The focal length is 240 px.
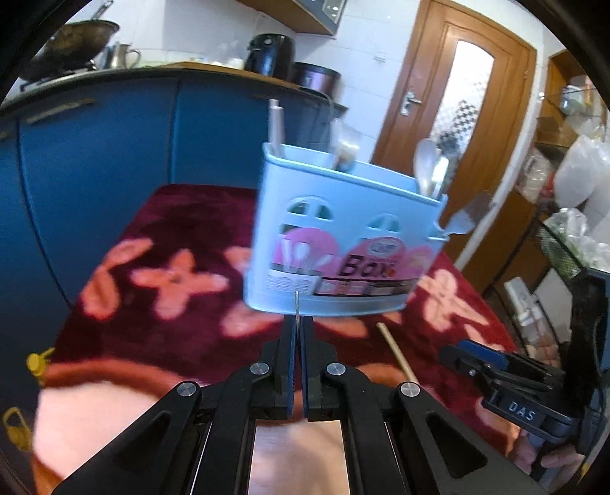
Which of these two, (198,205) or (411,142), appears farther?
(411,142)

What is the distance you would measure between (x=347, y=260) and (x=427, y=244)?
0.281 feet

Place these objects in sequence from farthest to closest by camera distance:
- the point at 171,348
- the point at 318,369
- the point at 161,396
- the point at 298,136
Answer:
the point at 298,136 > the point at 171,348 > the point at 161,396 > the point at 318,369

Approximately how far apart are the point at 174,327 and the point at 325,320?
0.460ft

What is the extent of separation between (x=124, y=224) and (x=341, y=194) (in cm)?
55.4

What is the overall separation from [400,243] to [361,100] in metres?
1.516

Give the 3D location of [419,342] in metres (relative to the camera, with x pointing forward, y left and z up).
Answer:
(0.221, -0.129, -0.089)

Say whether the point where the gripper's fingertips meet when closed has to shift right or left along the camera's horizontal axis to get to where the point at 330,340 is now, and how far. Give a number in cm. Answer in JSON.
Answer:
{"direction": "right", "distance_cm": 2.8}

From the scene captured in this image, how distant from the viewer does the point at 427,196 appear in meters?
0.221

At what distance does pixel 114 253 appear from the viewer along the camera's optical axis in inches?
8.53

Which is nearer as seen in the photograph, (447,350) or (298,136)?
(447,350)

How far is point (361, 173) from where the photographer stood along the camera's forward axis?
0.694ft

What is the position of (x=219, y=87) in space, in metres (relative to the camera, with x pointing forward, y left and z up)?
(0.489, 0.221, 0.478)

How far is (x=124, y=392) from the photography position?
0.362ft

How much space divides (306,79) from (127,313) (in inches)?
56.42

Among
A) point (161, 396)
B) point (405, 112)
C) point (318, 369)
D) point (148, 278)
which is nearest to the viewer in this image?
point (318, 369)

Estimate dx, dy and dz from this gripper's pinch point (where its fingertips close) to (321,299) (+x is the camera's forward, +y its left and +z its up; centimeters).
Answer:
(8.9, -2.0, -0.2)

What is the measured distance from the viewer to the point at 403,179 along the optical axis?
221 mm

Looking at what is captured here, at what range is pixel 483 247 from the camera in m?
1.168

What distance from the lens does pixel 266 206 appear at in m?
0.162

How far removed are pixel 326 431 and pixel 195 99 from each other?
68.1 centimetres

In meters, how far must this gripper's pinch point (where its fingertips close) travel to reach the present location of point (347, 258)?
0.079

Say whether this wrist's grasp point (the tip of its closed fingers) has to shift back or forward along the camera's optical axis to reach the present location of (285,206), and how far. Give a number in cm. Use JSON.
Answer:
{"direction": "forward", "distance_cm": 2.9}

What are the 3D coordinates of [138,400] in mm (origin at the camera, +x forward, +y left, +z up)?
(111, 111, -96)

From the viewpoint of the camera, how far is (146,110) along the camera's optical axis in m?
0.354

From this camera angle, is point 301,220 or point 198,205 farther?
point 198,205

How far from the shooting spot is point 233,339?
182mm
